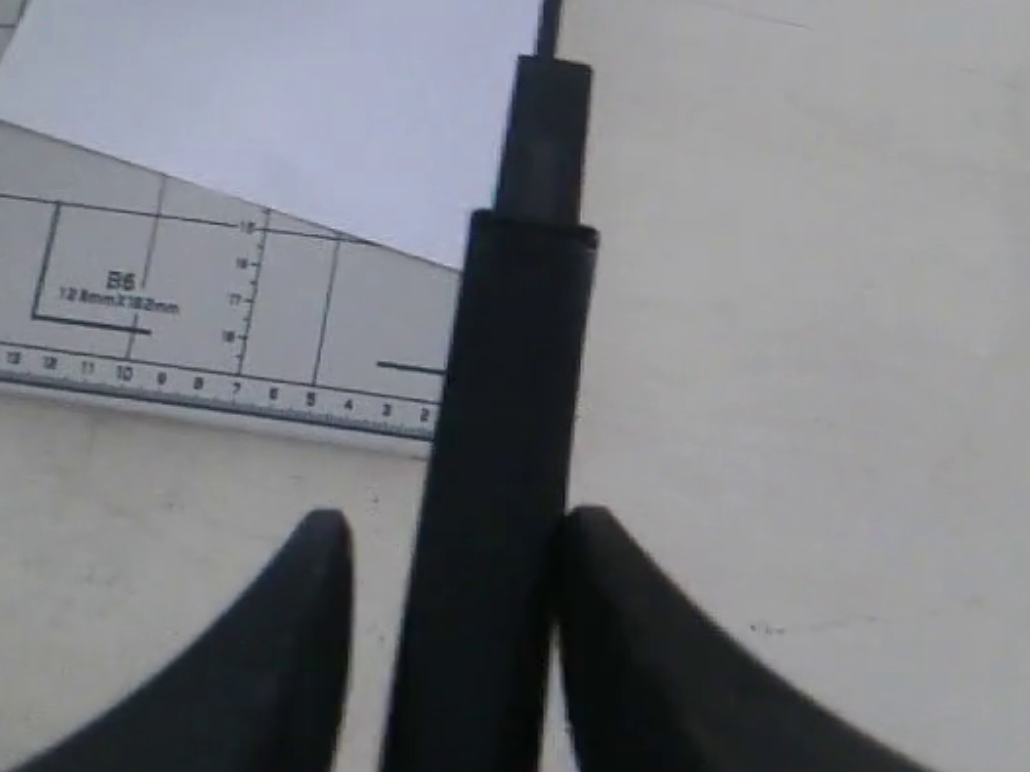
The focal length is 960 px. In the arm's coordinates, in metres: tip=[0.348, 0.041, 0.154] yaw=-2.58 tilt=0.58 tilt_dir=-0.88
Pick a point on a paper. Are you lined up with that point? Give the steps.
Paper: pixel (296, 51)
Spot straight below the gripper: (451, 574)
Gap right in the picture ≈ -0.054 m
Gap up in the picture ≈ 0.137 m
Picture right, in the arm's axes = (cos(yaw), sin(yaw)) = (cos(-2.58), sin(-2.58)) = (-0.846, -0.533)
Picture up, in the arm's axes = (-sin(yaw), cos(yaw)) = (0.533, -0.846)
Move = gap right · picture right + gap up · picture up = -0.054 · (-0.846, -0.533) + 0.137 · (0.533, -0.846) = (0.119, -0.087) m
New position = tip + move = (0.348, 0.041) + (0.119, -0.087) = (0.467, -0.046) m
Length of the move = √(0.119² + (-0.087)²) = 0.147 m
Lined up (within 0.02 m)? 0.147 ≥ 0.02, so no
